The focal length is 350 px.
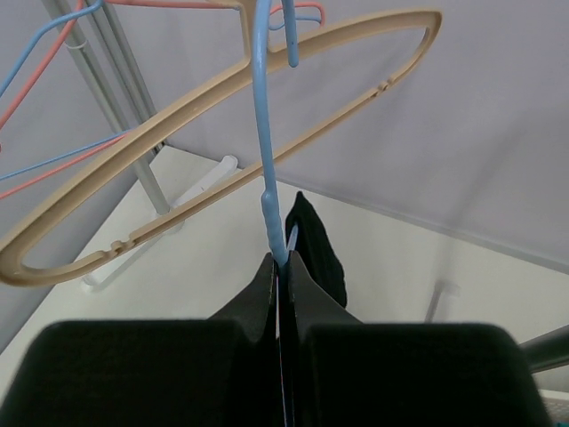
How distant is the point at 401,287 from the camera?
0.61 metres

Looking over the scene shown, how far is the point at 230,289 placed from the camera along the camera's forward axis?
60.8 cm

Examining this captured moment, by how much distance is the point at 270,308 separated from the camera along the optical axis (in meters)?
0.09

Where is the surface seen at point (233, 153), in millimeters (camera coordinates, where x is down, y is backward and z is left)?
(-134, -739, 115)

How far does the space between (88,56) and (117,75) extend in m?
0.28

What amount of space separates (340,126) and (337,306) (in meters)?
0.52

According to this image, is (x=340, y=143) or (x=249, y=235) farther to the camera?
(x=249, y=235)

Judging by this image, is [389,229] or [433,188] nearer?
[433,188]

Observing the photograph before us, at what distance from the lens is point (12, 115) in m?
0.47

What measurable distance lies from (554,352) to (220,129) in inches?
24.34

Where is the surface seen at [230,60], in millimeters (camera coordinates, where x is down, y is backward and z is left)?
(-247, -551, 91)

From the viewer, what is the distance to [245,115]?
24.98 inches

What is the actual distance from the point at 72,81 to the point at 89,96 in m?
0.04

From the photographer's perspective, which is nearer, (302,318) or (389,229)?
(302,318)

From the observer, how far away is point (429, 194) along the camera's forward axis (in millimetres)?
620

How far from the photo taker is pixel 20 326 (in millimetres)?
581

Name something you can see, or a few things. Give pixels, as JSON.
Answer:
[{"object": "blue hanger", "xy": [260, 116]}]

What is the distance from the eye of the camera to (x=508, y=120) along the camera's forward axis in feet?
1.49
